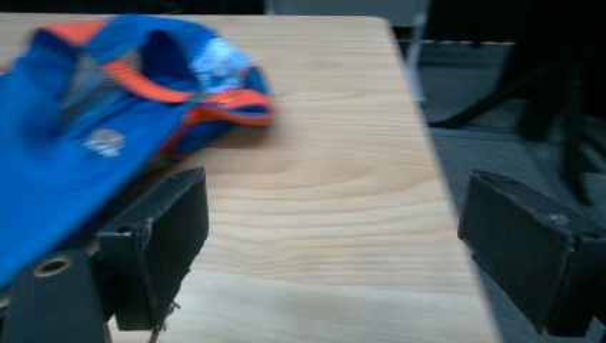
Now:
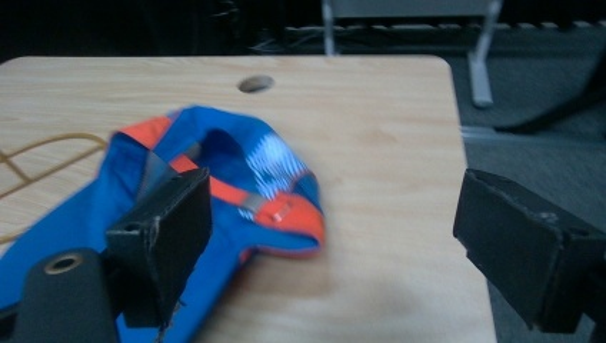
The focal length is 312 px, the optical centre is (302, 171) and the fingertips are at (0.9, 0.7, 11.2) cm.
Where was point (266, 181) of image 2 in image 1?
[211, 84]
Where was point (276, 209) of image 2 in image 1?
[222, 98]
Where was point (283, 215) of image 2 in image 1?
[230, 99]
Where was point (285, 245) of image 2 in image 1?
[234, 113]
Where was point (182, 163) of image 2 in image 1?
[117, 66]
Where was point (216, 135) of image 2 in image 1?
[158, 40]
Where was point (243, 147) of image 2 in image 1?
[186, 54]
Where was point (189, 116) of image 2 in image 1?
[126, 21]
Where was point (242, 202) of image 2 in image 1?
[184, 100]
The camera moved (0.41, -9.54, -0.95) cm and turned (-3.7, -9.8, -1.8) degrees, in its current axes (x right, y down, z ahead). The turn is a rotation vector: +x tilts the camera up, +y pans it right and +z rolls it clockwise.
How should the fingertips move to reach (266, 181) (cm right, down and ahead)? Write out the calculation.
In image 1: (211, 84)
Lens distortion: small
With the camera's turn undone = (211, 84) rotated by (3.7, 9.8, 1.8) degrees = (268, 63)
Shift in y = 63 - 181 = -118 px
Pixels from centre = 63 - 171 = -108 px
Depth = (focal length * move down - pixels from centre * move ahead) / shift = (312 * (-9.54) - (-108) * (-0.95)) / (-118) = (-2976.48 - 102.6) / (-118) = -3079.08 / (-118) = 26.1 cm
Right of the camera = (x - centre x) * depth / focal length = (266 - 302) * 26.1 / 312 = -3.0 cm
Down from the camera = (y - centre y) * depth / focal length = (181 - 171) * 26.1 / 312 = 0.8 cm
Offset = (right, down, depth) - fingertips = (-3.0, 0.8, 26.1) - (0.9, 0.7, 11.2) = (-3.9, 0.1, 14.9) cm
Between the fingers? no
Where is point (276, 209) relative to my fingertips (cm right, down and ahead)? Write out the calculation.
In image 1: (222, 98)
Lens distortion: small
With the camera's turn undone = (222, 98) rotated by (3.7, 9.8, 1.8) degrees = (279, 77)
Shift in y = 77 - 209 = -132 px
Pixels from centre = 77 - 171 = -94 px
Depth = (focal length * move down - pixels from centre * move ahead) / shift = (312 * (-9.54) - (-94) * (-0.95)) / (-132) = (-2976.48 - 89.3) / (-132) = -3065.78 / (-132) = 23.2 cm
Right of the camera = (x - centre x) * depth / focal length = (276 - 302) * 23.2 / 312 = -1.9 cm
Down from the camera = (y - centre y) * depth / focal length = (209 - 171) * 23.2 / 312 = 2.8 cm
Offset = (right, down, depth) - fingertips = (-1.9, 2.8, 23.2) - (0.9, 0.7, 11.2) = (-2.8, 2.1, 12.0) cm
Between the fingers? no
